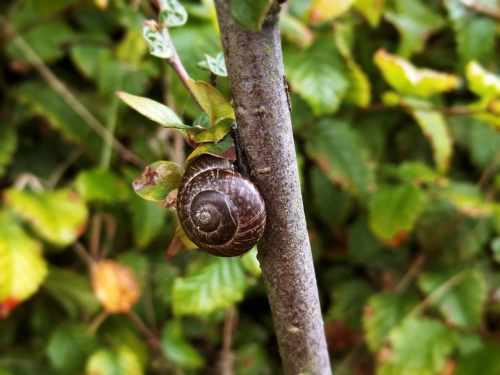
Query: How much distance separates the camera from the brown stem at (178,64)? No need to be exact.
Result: Roughly 11 cm from the viewpoint.
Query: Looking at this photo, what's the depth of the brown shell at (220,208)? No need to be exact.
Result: Estimated at 12 cm.
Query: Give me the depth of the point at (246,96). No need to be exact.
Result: About 10 cm.
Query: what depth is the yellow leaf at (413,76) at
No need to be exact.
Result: 19 cm from the camera.
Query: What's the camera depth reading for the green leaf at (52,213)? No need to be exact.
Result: Around 19 cm.
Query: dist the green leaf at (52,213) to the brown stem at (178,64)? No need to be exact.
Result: Roughly 10 cm.
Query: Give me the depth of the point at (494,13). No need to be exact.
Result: Estimated at 22 cm.
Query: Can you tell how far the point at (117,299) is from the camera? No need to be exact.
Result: Looks like 20 cm.
